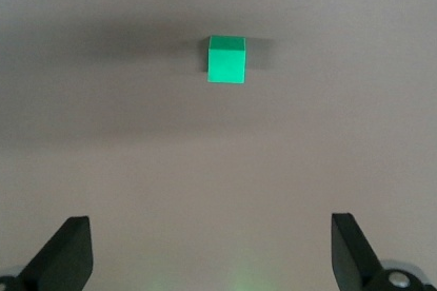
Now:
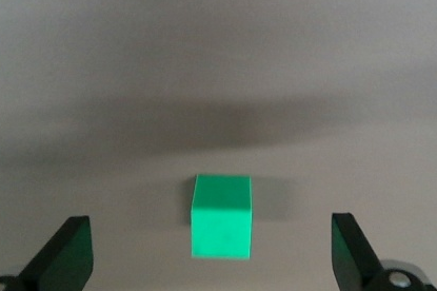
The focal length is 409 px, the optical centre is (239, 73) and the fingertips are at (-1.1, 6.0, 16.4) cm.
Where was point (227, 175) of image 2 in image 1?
[230, 36]
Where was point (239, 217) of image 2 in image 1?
[237, 54]
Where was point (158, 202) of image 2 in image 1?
[184, 54]
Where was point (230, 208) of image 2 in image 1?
[231, 49]
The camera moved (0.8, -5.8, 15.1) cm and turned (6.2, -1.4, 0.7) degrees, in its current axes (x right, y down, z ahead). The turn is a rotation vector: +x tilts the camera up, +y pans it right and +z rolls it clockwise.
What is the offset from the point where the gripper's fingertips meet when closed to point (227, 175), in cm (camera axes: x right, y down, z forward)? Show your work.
In image 1: (230, 36)
Lens distortion: small
Without the rotation = (230, 36) rotated by (-6.2, 1.4, -0.7) degrees = (240, 80)
Disparity in y = 80 − 175 = -95 px
Pixels from centre = 80 − 73 = 7 px
Depth = (focal length × move down − pixels from centre × move ahead) / disparity = (409 × (-5.8) − 7 × 15.1) / (-95) = (-2372.2 − 105.7) / (-95) = -2477.9 / (-95) = 26.1 cm
Right of the camera = (x − centre x) × depth / focal length = (227 − 239) × 26.1 / 409 = -0.8 cm
Down from the camera = (y − centre y) × depth / focal length = (175 − 73) × 26.1 / 409 = 6.5 cm
Offset = (right, down, depth) − fingertips = (-0.8, 6.5, 26.1) − (-1.1, 6.0, 16.4) = (0.3, 0.5, 9.7) cm
Would closing now pinch that exact spot? no
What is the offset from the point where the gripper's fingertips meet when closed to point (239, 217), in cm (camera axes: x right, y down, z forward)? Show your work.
In image 1: (237, 54)
Lens distortion: small
Without the rotation = (237, 54) rotated by (-6.2, 1.4, -0.7) degrees = (247, 98)
Disparity in y = 98 − 217 = -119 px
Pixels from centre = 98 − 73 = 25 px
Depth = (focal length × move down − pixels from centre × move ahead) / disparity = (409 × (-5.8) − 25 × 15.1) / (-119) = (-2372.2 − 377.5) / (-119) = -2749.7 / (-119) = 23.1 cm
Right of the camera = (x − centre x) × depth / focal length = (239 − 239) × 23.1 / 409 = 0.0 cm
Down from the camera = (y − centre y) × depth / focal length = (217 − 73) × 23.1 / 409 = 8.1 cm
Offset = (right, down, depth) − fingertips = (0.0, 8.1, 23.1) − (-1.1, 6.0, 16.4) = (1.1, 2.1, 6.7) cm
Would closing now pinch that exact spot? no
